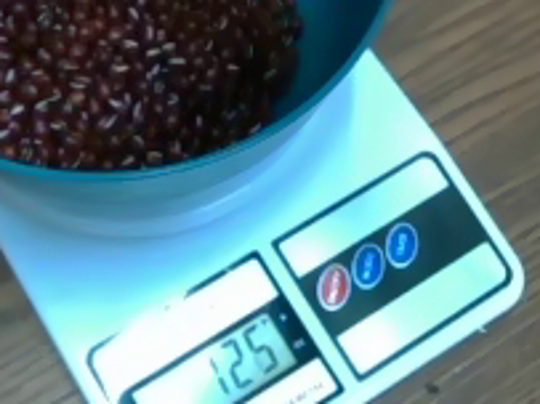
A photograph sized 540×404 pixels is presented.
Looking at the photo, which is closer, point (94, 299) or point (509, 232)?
point (94, 299)

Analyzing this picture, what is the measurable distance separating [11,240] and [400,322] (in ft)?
0.448

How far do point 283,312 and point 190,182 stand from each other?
7.4 centimetres

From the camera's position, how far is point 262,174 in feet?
0.993

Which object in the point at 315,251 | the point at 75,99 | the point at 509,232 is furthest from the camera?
the point at 509,232

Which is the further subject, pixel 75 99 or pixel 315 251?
pixel 315 251

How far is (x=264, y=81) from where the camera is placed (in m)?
0.290

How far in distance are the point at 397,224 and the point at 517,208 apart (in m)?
0.054

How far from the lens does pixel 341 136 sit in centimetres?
31.3

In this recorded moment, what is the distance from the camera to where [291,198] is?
30.4cm

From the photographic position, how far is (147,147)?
10.82 inches

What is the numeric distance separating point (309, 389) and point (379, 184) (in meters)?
0.076

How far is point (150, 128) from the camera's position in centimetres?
27.5

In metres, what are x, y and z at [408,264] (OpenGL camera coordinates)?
(0.048, -0.022, -0.302)

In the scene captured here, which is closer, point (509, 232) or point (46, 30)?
point (46, 30)

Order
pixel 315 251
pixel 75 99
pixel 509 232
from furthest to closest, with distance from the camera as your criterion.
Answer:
pixel 509 232, pixel 315 251, pixel 75 99

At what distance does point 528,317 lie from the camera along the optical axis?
0.314 metres

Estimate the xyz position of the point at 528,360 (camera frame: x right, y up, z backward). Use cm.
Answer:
(9.2, -5.7, -30.8)

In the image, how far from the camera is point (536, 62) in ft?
1.156

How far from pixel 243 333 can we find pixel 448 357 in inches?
2.96

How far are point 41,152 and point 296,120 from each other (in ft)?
0.295

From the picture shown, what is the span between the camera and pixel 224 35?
0.945ft

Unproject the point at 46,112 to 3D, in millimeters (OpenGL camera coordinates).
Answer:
(-70, 28, -272)
